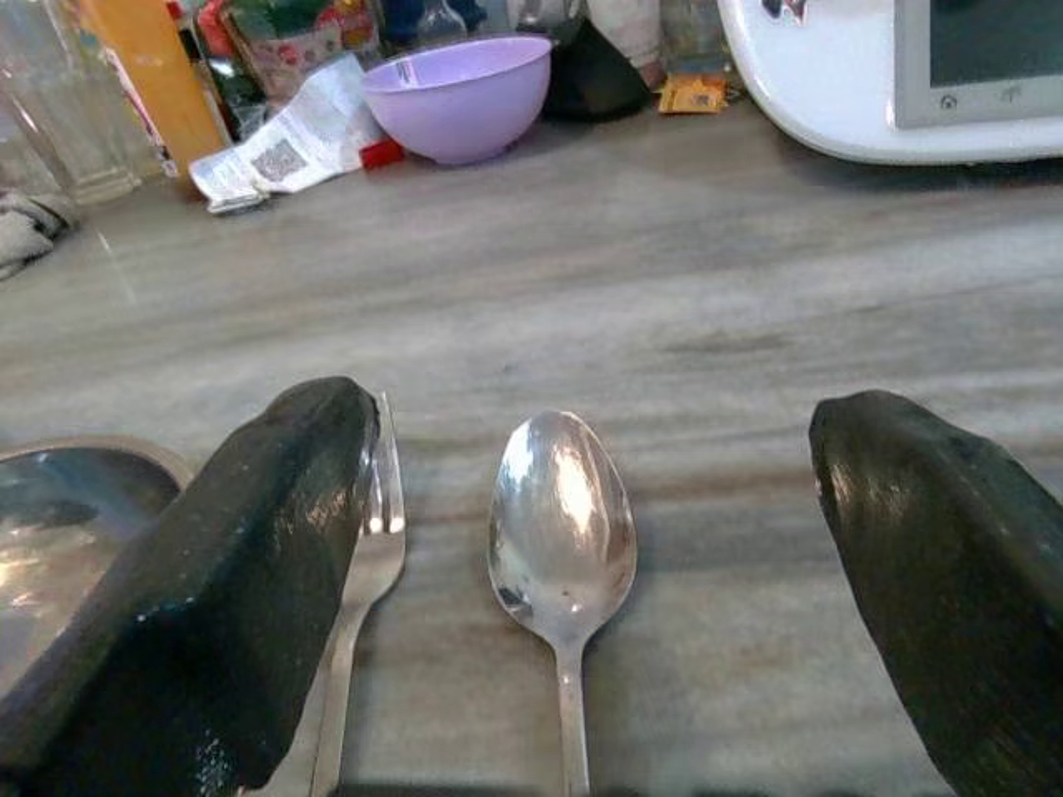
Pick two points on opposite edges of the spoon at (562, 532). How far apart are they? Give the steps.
True span ≈ 8.8 cm
Edges: (562, 412), (562, 748)
Apparent span = 748 - 412 = 336 px
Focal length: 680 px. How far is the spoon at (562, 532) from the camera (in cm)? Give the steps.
Depth = focal length · true span / apparent span = 680 · 8.8 / 336 = 17.8 cm
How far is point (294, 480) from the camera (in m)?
0.07
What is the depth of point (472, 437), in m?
0.23
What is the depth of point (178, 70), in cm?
48.2
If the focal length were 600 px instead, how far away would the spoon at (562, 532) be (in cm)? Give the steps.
Depth = focal length · true span / apparent span = 600 · 8.8 / 336 = 15.7 cm
